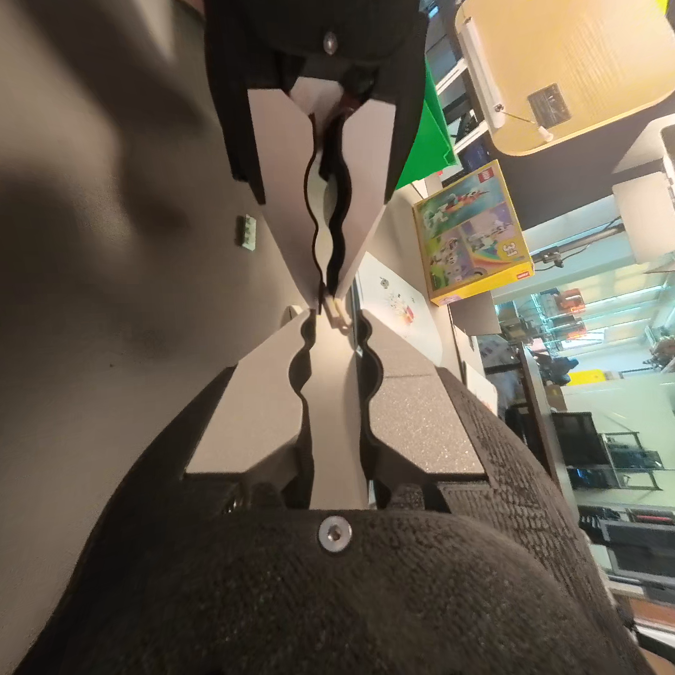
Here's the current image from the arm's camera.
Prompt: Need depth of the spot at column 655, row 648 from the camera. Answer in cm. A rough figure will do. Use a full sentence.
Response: From where the picture was taken, the spot at column 655, row 648 is about 152 cm away.

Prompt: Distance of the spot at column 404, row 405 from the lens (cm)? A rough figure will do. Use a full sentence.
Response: From the viewpoint of this photo, the spot at column 404, row 405 is 8 cm away.

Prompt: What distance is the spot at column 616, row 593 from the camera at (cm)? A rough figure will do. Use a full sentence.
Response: Looking through the camera, the spot at column 616, row 593 is about 322 cm away.

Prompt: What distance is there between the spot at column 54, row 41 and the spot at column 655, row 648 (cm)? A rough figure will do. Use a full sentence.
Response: Measured point to point, the spot at column 54, row 41 and the spot at column 655, row 648 are 292 cm apart.

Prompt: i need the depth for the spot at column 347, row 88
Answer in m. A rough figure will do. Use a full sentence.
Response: Measured from the camera, the spot at column 347, row 88 is 0.13 m away.

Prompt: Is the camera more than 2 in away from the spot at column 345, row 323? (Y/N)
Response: Y

